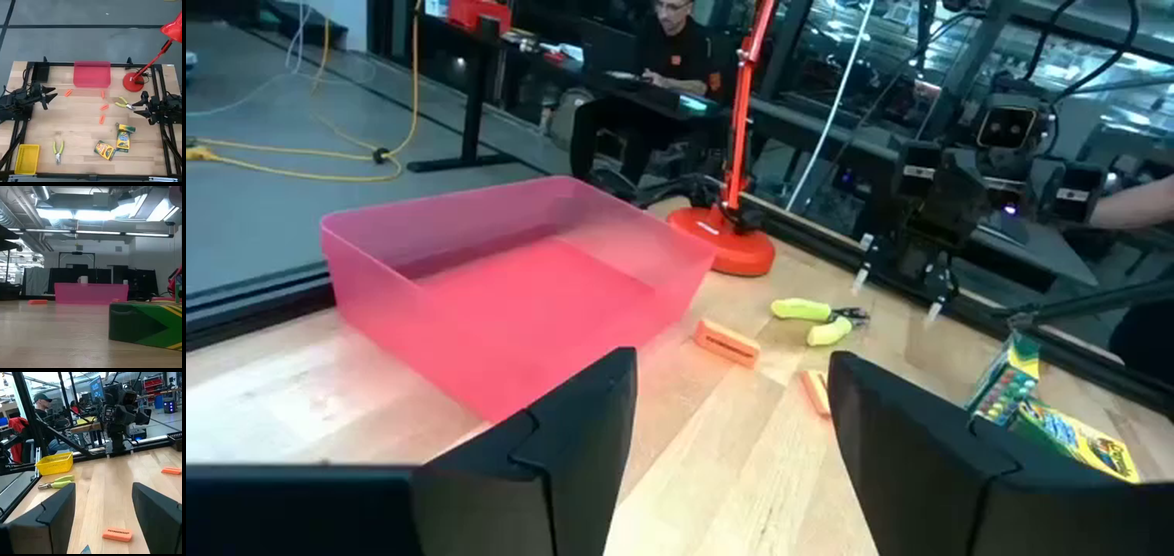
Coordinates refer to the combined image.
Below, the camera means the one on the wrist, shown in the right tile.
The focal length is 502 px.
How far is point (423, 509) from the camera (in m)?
0.035
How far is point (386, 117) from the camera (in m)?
3.403
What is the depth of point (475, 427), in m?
0.291
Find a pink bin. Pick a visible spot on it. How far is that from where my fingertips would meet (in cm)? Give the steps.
Where the fingertips would meet: pixel (731, 370), depth ≈ 11.0 cm
Pink bin: pixel (526, 286), depth ≈ 43.8 cm
Ahead = object depth − fingertip depth = 43.8 − 11.0 = 32.8 cm
Right of the fingertips ≈ -14.9 cm
Down from the fingertips ≈ -1.6 cm
Total distance = √(ahead² + right² + down²) = √(32.8² + (-14.9)² + (-1.6)²) = 36.1 cm
